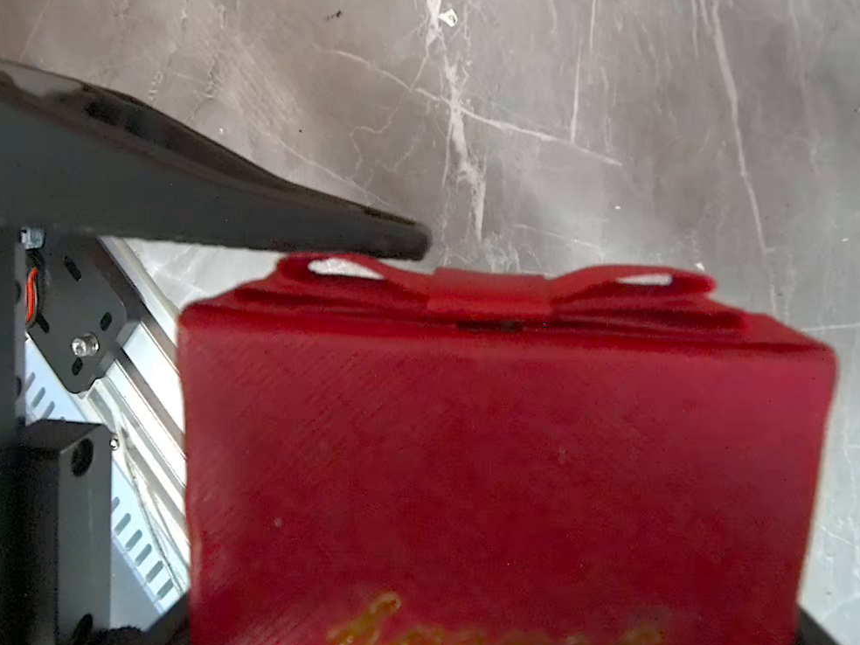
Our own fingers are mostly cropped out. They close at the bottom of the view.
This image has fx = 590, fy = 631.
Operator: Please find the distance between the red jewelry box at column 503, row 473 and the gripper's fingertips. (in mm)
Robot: 40mm
